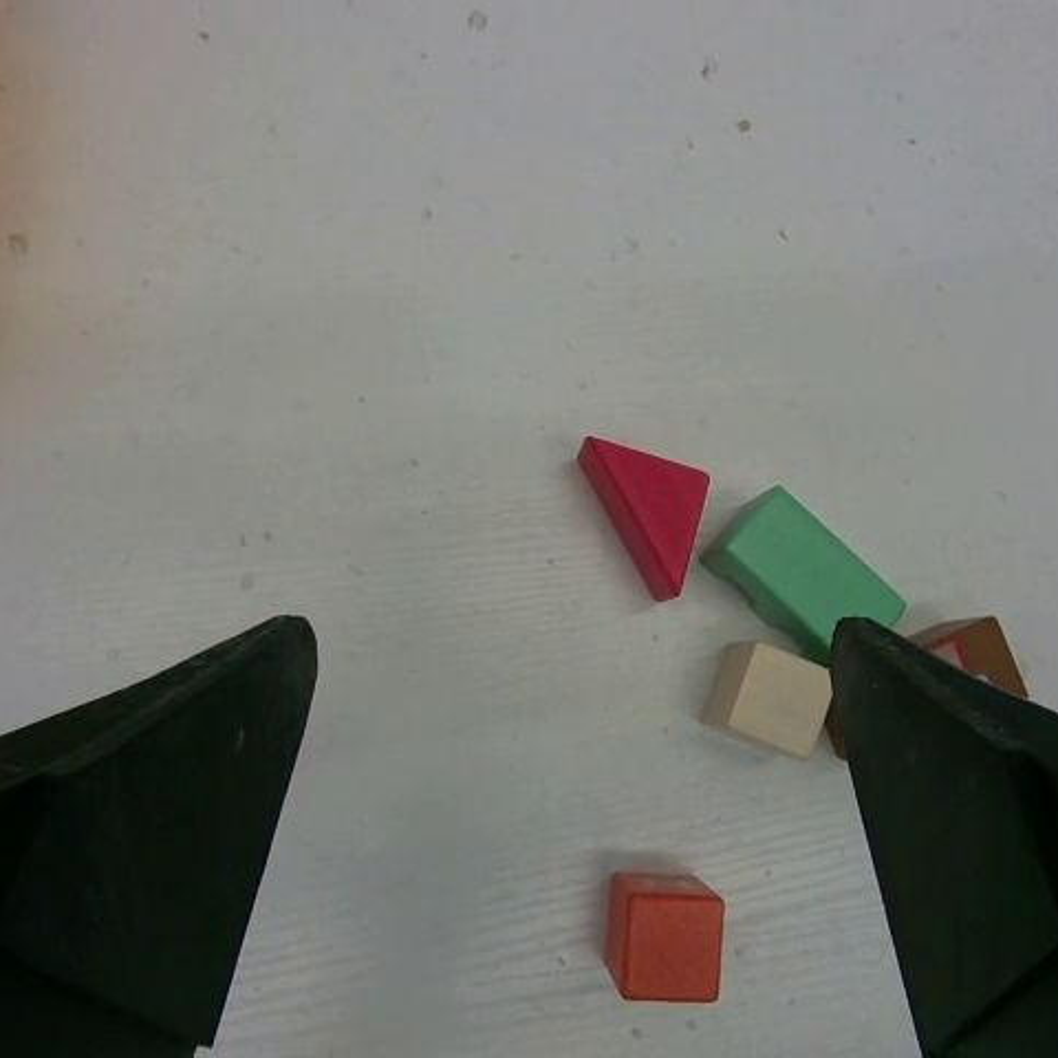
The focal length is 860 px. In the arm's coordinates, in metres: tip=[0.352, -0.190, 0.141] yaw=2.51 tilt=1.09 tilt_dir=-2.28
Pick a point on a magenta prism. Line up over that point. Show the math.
Magenta prism: at (642, 514)
Where the gripper would land: (521, 711)
Gap right in the image ≈ 0.035 m
Gap up in the image ≈ 0.060 m
Image right, in the arm's axes = (cos(yaw), sin(yaw)) = (cos(2.51), sin(2.51)) = (-0.807, 0.590)
Image up, in the arm's axes = (-sin(yaw), cos(yaw)) = (-0.590, -0.807)
Move = gap right · image right + gap up · image up = 0.035 · (-0.807, 0.590) + 0.060 · (-0.590, -0.807) = (-0.064, -0.028) m
Goal = tip + move = (0.352, -0.190) + (-0.064, -0.028) = (0.288, -0.218) m
Length of the move = √((-0.064)² + (-0.028)²) = 0.070 m
Lined up to begin with (within 0.02 m)? 0.070 ≥ 0.02, so no
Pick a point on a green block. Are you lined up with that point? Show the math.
Green block: at (801, 565)
Where the gripper would land: (521, 711)
Gap right in the image ≈ 0.088 m
Gap up in the image ≈ 0.046 m
Image right, in the arm's axes = (cos(yaw), sin(yaw)) = (cos(2.51), sin(2.51)) = (-0.807, 0.590)
Image up, in the arm's axes = (-sin(yaw), cos(yaw)) = (-0.590, -0.807)
Move = gap right · image right + gap up · image up = 0.088 · (-0.807, 0.590) + 0.046 · (-0.590, -0.807) = (-0.098, 0.015) m
Goal = tip + move = (0.352, -0.190) + (-0.098, 0.015) = (0.254, -0.175) m
Length of the move = √((-0.098)² + 0.015²) = 0.099 m
Lined up (within 0.02 m)? 0.099 ≥ 0.02, so no
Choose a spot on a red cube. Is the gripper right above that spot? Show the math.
Red cube: at (664, 937)
Where the gripper would land: (521, 711)
Gap right in the image ≈ 0.043 m
Gap up in the image ≈ -0.067 m
Image right, in the arm's axes = (cos(yaw), sin(yaw)) = (cos(2.51), sin(2.51)) = (-0.807, 0.590)
Image up, in the arm's axes = (-sin(yaw), cos(yaw)) = (-0.590, -0.807)
Move = gap right · image right + gap up · image up = 0.043 · (-0.807, 0.590) + (-0.067) · (-0.590, -0.807) = (0.005, 0.079) m
Goal = tip + move = (0.352, -0.190) + (0.005, 0.079) = (0.357, -0.111) m
Length of the move = √(0.005² + 0.079²) = 0.079 m
Lined up (within 0.02 m)? 0.079 ≥ 0.02, so no
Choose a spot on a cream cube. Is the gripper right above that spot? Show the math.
Cream cube: at (768, 697)
Where the gripper would land: (521, 711)
Gap right in the image ≈ 0.076 m
Gap up in the image ≈ 0.003 m
Image right, in the arm's axes = (cos(yaw), sin(yaw)) = (cos(2.51), sin(2.51)) = (-0.807, 0.590)
Image up, in the arm's axes = (-sin(yaw), cos(yaw)) = (-0.590, -0.807)
Move = gap right · image right + gap up · image up = 0.076 · (-0.807, 0.590) + 0.003 · (-0.590, -0.807) = (-0.063, 0.042) m
Goal = tip + move = (0.352, -0.190) + (-0.063, 0.042) = (0.289, -0.148) m
Length of the move = √((-0.063)² + 0.042²) = 0.076 m
Lined up (within 0.02 m)? 0.076 ≥ 0.02, so no
